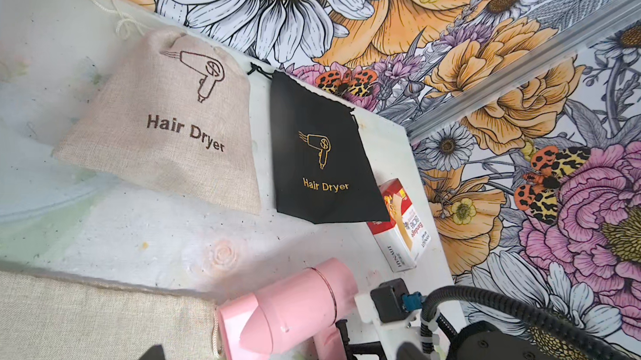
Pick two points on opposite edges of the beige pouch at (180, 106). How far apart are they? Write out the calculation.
Real size ≈ 17.0 cm
Edge pixels: (154, 189), (202, 41)
Size in pixels = √((202 − 154)² + (189 − 41)²) = 156 px
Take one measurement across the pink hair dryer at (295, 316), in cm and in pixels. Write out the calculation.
Real size ≈ 14.2 cm
Edge pixels: (219, 324), (349, 312)
Size in pixels = √((349 − 219)² + (324 − 312)²) = 131 px
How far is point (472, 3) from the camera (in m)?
0.518
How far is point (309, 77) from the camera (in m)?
0.620
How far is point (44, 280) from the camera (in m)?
0.238
